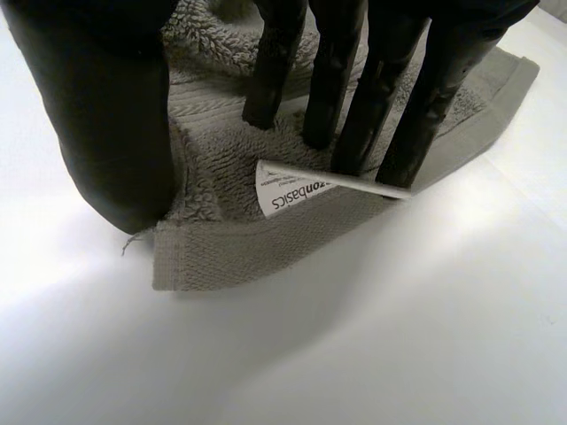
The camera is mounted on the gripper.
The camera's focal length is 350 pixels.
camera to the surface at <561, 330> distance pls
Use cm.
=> 14.1
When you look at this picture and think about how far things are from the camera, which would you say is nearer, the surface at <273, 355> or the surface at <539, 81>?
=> surface at <273, 355>
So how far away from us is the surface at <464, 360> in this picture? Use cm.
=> 12.1
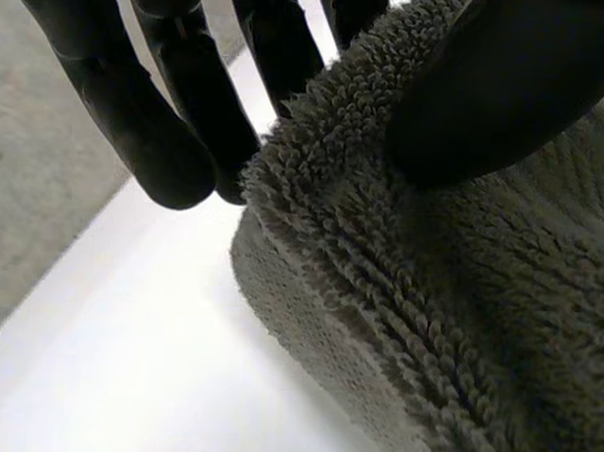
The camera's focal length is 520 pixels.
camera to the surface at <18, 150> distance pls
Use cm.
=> 47.6
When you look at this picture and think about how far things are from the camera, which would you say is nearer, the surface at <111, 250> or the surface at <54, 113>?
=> surface at <111, 250>
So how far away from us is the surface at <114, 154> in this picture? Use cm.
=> 51.9
